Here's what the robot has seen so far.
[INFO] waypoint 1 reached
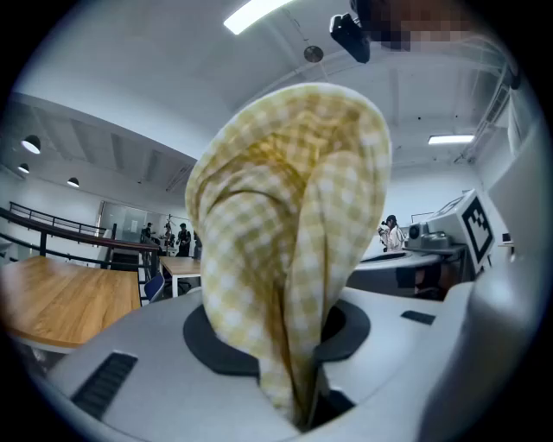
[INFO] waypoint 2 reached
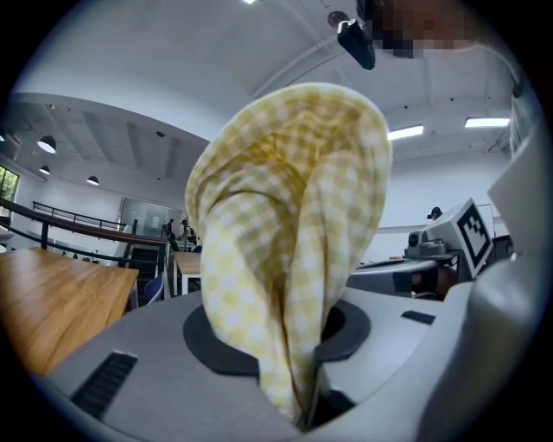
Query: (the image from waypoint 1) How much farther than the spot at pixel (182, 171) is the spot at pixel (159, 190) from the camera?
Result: Roughly 0.77 m
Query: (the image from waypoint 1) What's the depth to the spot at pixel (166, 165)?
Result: Roughly 3.42 m
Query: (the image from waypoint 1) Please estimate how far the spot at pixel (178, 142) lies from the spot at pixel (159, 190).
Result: Roughly 5.15 m
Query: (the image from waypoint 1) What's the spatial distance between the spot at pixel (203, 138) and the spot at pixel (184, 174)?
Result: Roughly 3.29 m
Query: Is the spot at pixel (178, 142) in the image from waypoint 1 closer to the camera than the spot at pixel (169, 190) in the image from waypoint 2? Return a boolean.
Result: True
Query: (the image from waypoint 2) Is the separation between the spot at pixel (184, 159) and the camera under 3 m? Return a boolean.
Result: False
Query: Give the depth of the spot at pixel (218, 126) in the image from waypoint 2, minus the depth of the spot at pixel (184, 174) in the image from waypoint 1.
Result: -2.60 m
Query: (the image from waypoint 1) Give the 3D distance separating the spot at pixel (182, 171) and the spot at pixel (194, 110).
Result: Roughly 3.12 m
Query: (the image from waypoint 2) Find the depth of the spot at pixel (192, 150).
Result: Roughly 3.21 m
